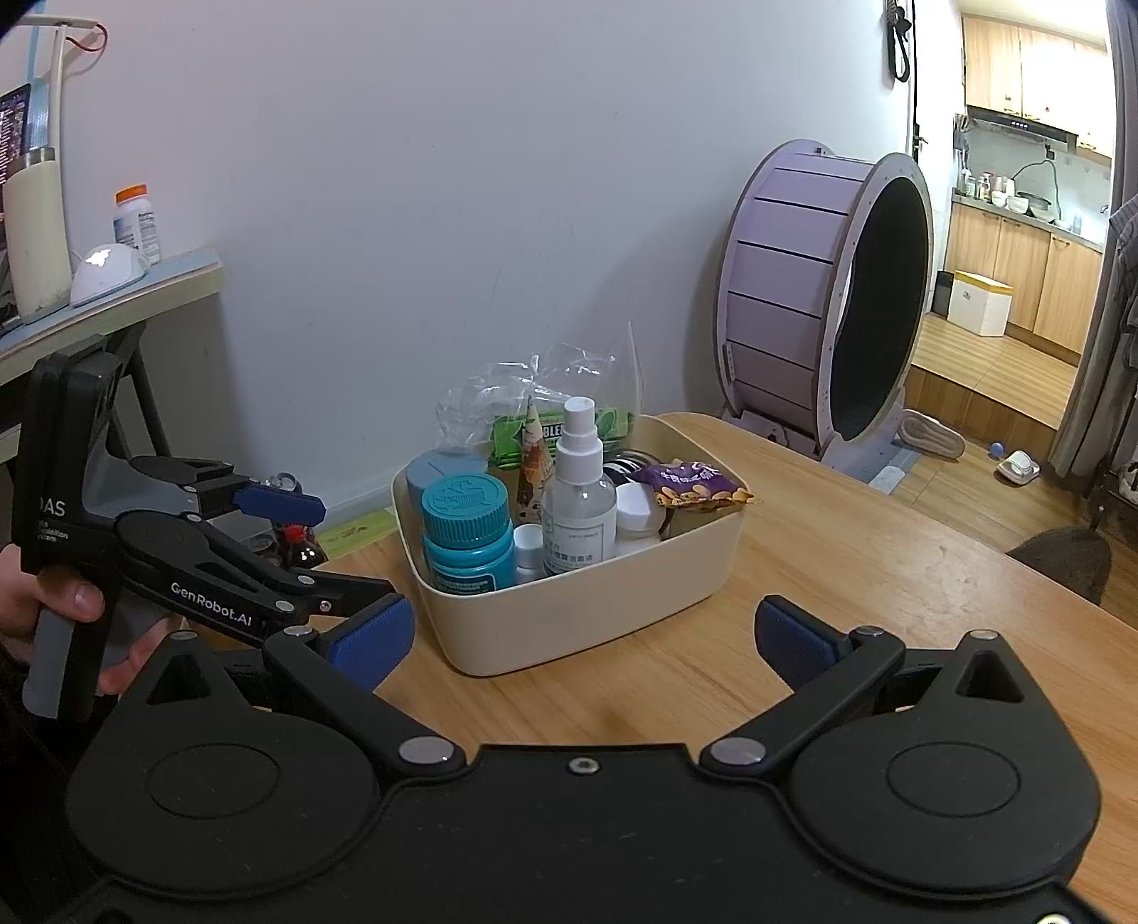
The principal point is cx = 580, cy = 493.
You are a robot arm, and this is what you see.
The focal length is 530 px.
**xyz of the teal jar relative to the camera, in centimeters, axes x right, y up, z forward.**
-5.5, -2.7, 25.4

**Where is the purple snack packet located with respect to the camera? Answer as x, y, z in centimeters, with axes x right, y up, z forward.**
6.3, -0.5, 29.7

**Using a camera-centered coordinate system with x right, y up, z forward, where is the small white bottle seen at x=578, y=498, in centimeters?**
-0.2, -1.1, 25.9

